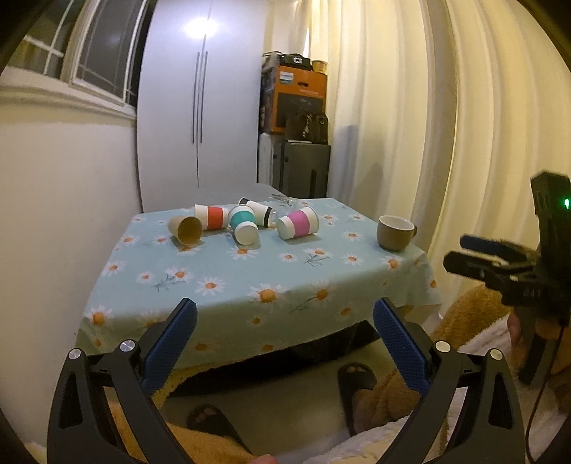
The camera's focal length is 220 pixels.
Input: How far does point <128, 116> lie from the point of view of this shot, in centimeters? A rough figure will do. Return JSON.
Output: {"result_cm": 107}
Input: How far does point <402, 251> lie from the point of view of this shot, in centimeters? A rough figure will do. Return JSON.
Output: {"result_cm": 52}
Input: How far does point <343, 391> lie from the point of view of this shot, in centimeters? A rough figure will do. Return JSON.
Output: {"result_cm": 54}
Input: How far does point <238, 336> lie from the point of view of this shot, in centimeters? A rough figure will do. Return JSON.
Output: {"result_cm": 36}
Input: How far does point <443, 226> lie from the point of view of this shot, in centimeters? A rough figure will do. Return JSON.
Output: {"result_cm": 84}
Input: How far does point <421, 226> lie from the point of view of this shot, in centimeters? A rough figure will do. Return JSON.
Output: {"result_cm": 89}
